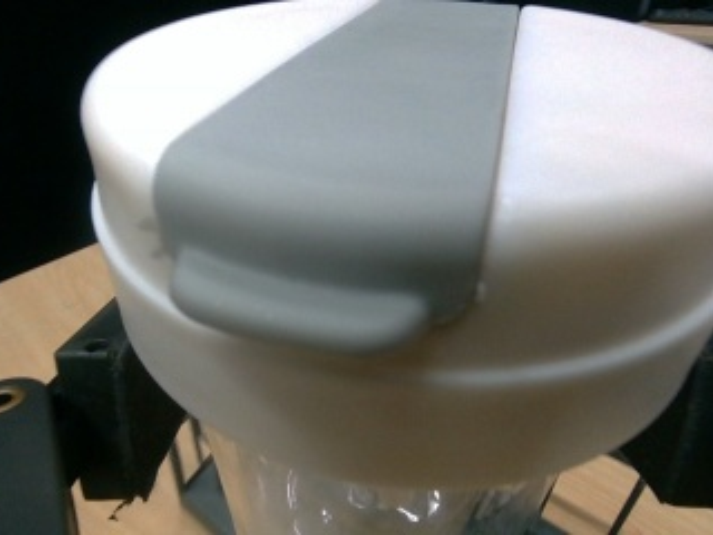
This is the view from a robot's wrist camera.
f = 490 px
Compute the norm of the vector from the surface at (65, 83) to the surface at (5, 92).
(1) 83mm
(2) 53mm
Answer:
1
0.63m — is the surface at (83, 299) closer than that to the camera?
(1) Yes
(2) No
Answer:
1
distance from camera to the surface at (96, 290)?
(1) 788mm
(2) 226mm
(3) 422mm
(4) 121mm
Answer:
3
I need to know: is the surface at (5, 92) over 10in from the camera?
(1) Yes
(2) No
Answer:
1
